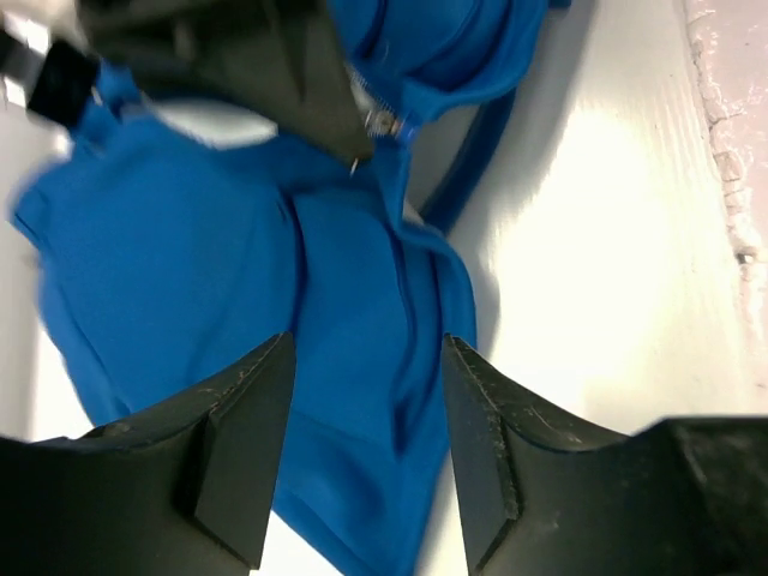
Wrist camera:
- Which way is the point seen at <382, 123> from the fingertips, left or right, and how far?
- From here, 0.2 inches to the right.
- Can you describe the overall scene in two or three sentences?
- A piece of blue fabric with folds and strap-like edges lies on a pale, whitish surface. Two black gripper fingers reach in from the bottom of the view, and another dark, blurry mechanical-looking part extends over the fabric from the upper left. A pinkish, rough-looking strip runs along the right side.
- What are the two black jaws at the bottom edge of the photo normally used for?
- Gripping and holding objects
